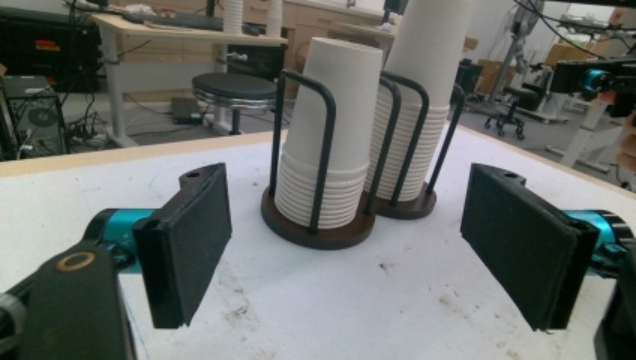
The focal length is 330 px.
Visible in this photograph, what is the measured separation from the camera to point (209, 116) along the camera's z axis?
85.34 inches

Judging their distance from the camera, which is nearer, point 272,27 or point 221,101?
point 221,101

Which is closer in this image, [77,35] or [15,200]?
[15,200]

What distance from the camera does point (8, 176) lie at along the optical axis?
280 millimetres

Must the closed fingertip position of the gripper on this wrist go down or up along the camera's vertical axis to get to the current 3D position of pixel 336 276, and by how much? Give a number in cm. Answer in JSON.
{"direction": "down", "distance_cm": 6.5}

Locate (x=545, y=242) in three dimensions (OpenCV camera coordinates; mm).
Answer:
(49, 13, 69)

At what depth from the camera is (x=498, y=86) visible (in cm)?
422.1

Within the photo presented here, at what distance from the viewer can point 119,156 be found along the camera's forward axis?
34.4 centimetres

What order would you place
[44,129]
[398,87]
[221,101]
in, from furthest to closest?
[44,129] → [221,101] → [398,87]

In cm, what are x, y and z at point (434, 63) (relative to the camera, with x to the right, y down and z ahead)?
(9.8, -9.8, 27.5)

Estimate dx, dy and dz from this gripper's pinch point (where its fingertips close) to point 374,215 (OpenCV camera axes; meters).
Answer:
(0.043, 0.026, 0.191)

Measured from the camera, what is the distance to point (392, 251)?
28.3 cm

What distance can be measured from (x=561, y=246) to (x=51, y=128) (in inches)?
65.87

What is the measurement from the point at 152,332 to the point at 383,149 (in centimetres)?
20.7

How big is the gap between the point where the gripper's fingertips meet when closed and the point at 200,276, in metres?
0.05

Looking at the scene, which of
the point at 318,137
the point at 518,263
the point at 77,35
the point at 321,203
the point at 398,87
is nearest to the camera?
the point at 518,263

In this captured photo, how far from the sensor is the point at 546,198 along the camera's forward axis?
0.44 m

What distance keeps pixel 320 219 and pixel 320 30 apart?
2.87 meters

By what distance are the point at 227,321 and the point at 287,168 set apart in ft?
0.40

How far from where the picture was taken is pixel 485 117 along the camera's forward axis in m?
3.71

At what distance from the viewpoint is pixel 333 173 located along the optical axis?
0.833ft

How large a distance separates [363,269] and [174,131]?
1.96m

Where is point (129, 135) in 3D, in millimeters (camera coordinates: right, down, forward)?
(-1049, -244, 1801)

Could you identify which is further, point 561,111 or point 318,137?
point 561,111

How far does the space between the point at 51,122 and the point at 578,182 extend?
5.525 feet

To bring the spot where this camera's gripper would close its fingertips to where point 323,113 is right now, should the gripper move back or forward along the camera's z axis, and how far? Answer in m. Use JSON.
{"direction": "forward", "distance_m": 0.119}

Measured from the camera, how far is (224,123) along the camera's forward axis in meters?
2.09
